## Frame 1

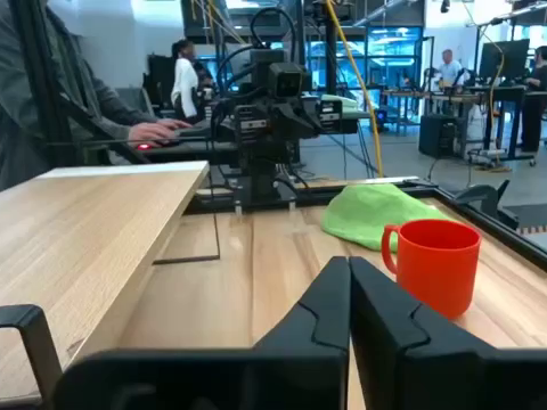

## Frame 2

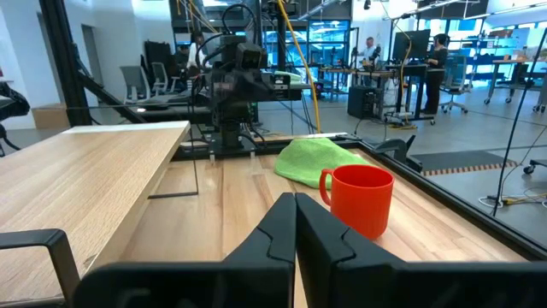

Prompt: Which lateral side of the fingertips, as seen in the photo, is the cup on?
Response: Right.

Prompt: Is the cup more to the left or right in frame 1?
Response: Right.

